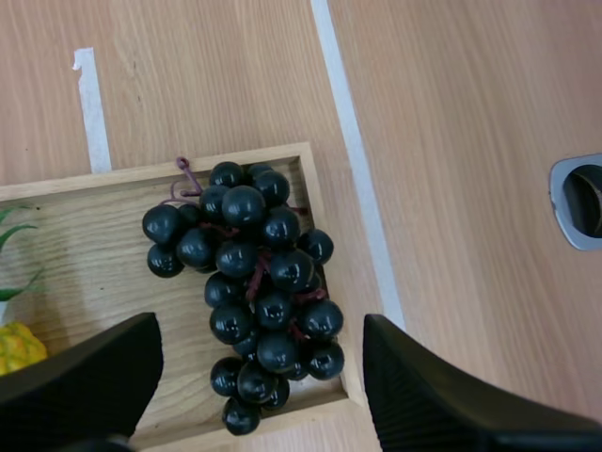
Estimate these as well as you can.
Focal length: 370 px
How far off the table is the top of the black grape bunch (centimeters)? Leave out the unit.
6.7
